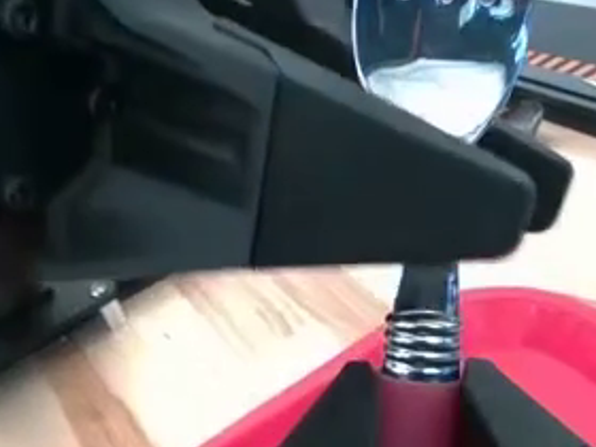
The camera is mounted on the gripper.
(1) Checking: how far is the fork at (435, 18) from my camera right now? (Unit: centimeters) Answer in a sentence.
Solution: From the lens, the fork at (435, 18) is about 10.0 centimeters away.
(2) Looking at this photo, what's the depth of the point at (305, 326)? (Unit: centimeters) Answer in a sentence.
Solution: The point at (305, 326) lies at roughly 36.0 centimeters from the camera.
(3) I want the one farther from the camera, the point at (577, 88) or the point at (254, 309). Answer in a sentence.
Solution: Between the point at (577, 88) and the point at (254, 309), the greater distance from the camera belongs to the point at (577, 88).
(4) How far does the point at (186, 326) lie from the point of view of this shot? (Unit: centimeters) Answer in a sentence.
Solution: The estimated depth of the point at (186, 326) from the camera is 38.4 centimeters.
